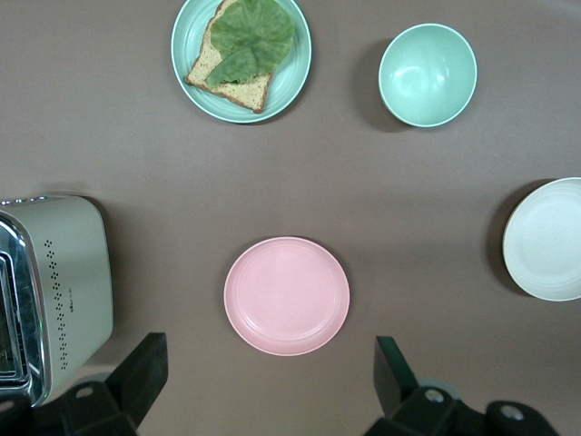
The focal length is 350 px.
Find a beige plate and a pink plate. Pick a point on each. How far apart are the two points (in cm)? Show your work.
Beige plate: at (549, 242), depth ≈ 54.5 cm
Pink plate: at (287, 295), depth ≈ 57.3 cm
Gap across the image ≈ 42.0 cm
Depth gap = 57.3 - 54.5 = 2.8 cm
Distance = sqrt(gap across the image^2 + depth gap^2) = sqrt(42.0^2 + 2.8^2) = 42.1 cm
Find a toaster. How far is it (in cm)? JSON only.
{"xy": [54, 292], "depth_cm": 41.8}
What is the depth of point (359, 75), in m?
0.521
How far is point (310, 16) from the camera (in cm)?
50.8
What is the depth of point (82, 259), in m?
0.475
